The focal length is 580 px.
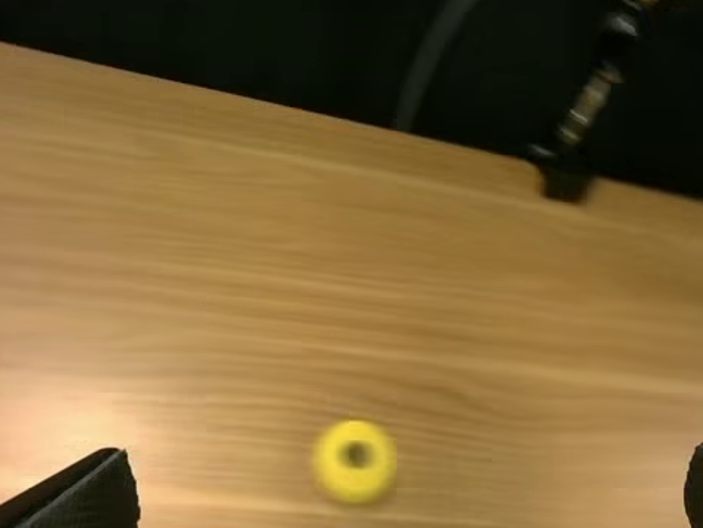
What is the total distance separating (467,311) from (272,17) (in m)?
0.362

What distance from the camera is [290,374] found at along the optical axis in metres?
0.379

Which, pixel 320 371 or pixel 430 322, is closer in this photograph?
pixel 320 371

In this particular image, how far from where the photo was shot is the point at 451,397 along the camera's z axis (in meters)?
0.392

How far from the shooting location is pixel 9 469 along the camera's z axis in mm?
315

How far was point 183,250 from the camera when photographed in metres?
0.420

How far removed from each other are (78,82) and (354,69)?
271 millimetres

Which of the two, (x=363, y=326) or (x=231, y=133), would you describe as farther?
(x=231, y=133)

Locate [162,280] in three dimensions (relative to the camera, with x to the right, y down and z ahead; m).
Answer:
(-0.126, 0.011, 0.402)

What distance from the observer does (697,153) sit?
688 millimetres

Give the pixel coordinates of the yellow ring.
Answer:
[355,463]

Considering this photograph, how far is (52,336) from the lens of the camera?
0.362 metres

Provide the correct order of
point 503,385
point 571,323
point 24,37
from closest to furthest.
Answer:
1. point 503,385
2. point 571,323
3. point 24,37

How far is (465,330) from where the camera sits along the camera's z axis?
42.8 cm

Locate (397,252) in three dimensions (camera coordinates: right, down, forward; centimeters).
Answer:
(3.7, -0.9, 46.1)

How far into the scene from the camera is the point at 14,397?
336mm

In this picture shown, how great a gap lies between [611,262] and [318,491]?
1.093 feet
